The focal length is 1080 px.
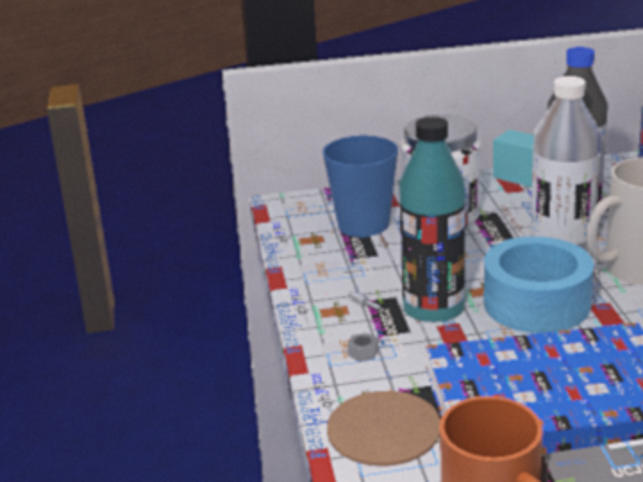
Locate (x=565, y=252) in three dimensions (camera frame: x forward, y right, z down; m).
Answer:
(1.061, 0.241, 0.011)

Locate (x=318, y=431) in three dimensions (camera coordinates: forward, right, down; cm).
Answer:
(91.1, -0.2, 15.8)

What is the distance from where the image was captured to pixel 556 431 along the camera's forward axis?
2.806ft

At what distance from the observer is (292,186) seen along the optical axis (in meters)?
1.481

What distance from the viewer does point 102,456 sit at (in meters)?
2.376

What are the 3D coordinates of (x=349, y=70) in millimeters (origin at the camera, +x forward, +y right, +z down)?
(1415, 37, -225)

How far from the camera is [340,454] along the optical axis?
2.896 ft

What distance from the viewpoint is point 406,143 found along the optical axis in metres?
1.191

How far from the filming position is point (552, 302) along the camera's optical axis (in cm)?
100.2

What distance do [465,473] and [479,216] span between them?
55.4 centimetres

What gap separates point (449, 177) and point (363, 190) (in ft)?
0.657

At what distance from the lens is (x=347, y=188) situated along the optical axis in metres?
1.173

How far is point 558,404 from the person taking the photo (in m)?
0.883

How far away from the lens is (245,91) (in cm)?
140.7
